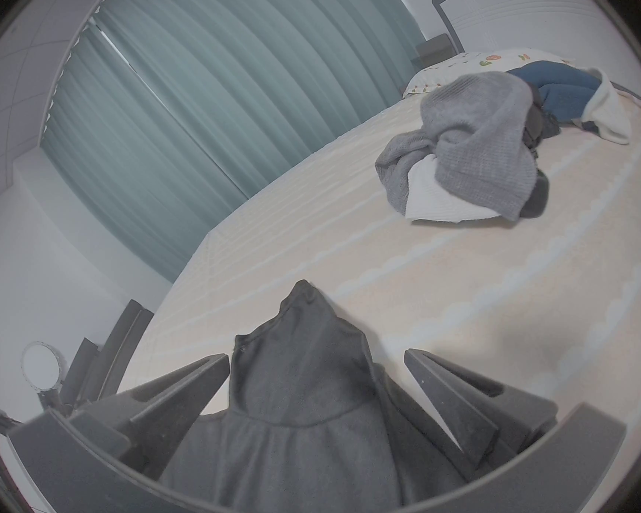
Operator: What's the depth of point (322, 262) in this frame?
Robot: Approximately 26.7 cm.
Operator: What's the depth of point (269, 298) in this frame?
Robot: Approximately 28.2 cm.
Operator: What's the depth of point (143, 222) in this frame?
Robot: Approximately 155.7 cm.
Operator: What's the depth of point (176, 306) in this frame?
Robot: Approximately 59.2 cm.
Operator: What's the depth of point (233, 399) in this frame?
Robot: Approximately 16.4 cm.
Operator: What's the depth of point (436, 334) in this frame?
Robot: Approximately 12.8 cm.
